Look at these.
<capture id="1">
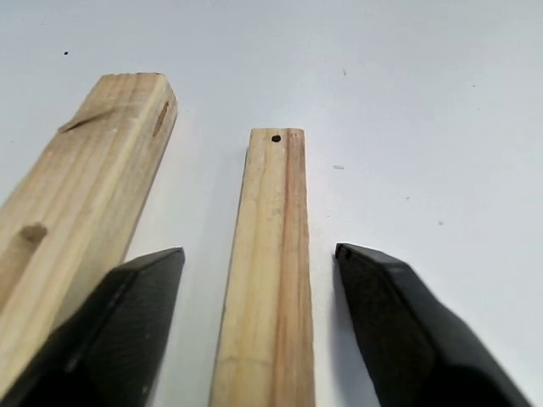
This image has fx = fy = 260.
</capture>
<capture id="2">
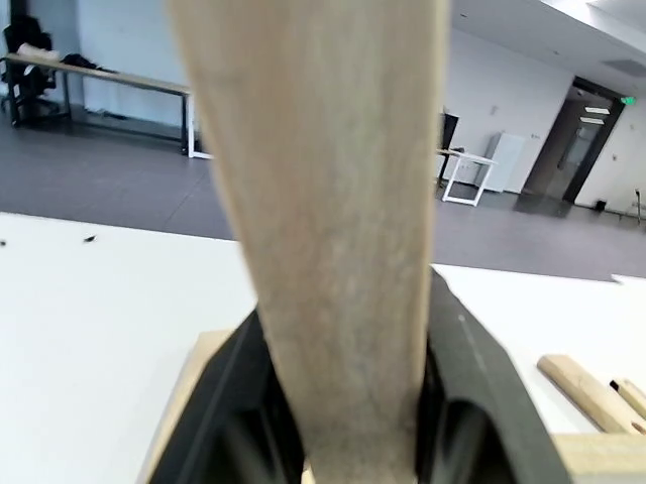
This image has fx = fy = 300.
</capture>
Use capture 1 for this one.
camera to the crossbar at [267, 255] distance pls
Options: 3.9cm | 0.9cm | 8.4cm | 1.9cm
8.4cm
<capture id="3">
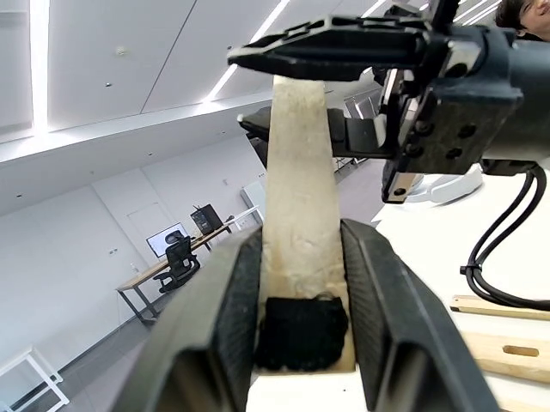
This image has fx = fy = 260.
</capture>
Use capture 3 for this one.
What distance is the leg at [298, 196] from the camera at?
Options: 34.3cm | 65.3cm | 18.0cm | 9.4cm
9.4cm
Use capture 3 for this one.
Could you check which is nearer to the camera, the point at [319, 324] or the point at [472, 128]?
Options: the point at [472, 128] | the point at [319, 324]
the point at [319, 324]
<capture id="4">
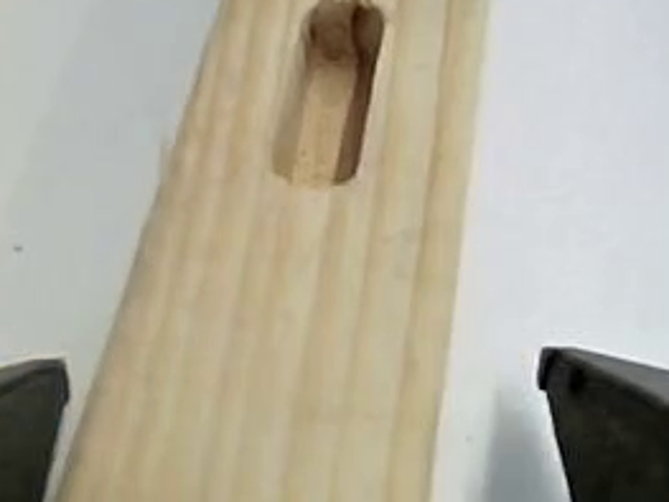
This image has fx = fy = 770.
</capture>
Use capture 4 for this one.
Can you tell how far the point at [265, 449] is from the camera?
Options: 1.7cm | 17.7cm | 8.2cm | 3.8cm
8.2cm
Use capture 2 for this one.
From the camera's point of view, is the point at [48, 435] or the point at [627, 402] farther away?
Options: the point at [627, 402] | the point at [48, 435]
the point at [627, 402]
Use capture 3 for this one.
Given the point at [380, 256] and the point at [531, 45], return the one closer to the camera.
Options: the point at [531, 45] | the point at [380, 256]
the point at [380, 256]
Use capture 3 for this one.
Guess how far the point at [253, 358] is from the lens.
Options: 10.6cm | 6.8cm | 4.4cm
6.8cm
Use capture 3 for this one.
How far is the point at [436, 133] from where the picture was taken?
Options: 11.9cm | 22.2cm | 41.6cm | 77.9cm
11.9cm
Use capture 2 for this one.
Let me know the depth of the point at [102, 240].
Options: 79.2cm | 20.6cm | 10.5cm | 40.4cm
40.4cm
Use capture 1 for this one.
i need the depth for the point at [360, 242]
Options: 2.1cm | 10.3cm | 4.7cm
10.3cm
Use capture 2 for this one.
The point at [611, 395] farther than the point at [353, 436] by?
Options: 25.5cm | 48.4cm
25.5cm
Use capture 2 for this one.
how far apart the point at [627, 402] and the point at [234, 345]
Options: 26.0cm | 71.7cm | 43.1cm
43.1cm
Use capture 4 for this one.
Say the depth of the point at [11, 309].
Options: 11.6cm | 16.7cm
11.6cm
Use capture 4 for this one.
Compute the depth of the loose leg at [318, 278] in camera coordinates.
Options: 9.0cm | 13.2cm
9.0cm
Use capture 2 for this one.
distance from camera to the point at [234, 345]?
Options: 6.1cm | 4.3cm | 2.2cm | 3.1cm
6.1cm
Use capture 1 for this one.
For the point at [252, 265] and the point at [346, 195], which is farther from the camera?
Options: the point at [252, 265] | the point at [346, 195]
the point at [346, 195]
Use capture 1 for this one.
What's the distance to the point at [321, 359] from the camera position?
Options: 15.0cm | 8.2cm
8.2cm
